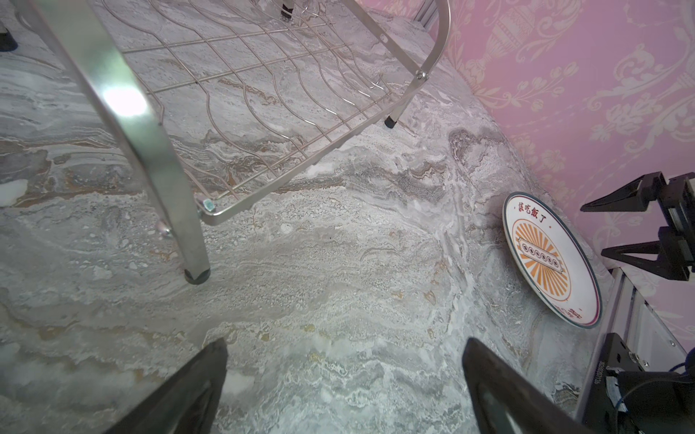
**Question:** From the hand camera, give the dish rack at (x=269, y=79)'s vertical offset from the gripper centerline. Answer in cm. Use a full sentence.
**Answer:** Relative to where the jaws point in the wrist view, the dish rack is 9.1cm up.

